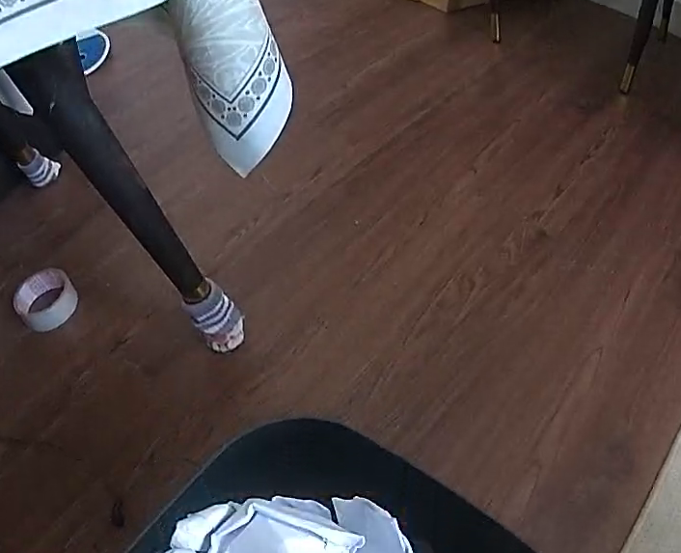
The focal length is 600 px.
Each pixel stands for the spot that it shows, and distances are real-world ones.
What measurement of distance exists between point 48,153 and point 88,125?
61.2 centimetres

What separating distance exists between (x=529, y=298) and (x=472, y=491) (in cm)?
26.3

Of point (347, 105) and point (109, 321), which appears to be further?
point (347, 105)

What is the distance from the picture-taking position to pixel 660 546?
1.602ft

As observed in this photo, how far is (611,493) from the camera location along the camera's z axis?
535 millimetres

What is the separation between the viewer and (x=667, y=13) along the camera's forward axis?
3.956 ft

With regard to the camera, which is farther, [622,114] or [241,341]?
[622,114]

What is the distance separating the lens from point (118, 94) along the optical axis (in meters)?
1.140

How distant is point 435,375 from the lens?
0.641 meters

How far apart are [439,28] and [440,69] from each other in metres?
0.203

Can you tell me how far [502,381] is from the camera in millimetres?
631

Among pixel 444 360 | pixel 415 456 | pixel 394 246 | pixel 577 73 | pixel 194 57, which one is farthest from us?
pixel 577 73

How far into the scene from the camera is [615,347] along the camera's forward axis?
654mm

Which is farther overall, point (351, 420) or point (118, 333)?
point (118, 333)

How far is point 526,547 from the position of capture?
243 mm

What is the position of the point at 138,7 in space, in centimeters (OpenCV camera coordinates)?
(-10.7, -15.8, 29.8)

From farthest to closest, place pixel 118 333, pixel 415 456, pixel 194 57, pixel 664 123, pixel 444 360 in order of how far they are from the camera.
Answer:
pixel 664 123 > pixel 118 333 > pixel 444 360 > pixel 415 456 > pixel 194 57

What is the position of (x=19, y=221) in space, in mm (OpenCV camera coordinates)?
(-526, -113, 888)

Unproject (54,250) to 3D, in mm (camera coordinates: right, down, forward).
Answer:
(-428, -54, 828)

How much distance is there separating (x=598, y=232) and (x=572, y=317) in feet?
0.561

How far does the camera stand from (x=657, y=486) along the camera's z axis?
20.94 inches

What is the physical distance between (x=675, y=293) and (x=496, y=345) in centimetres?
28.2

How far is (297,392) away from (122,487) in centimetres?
21.8
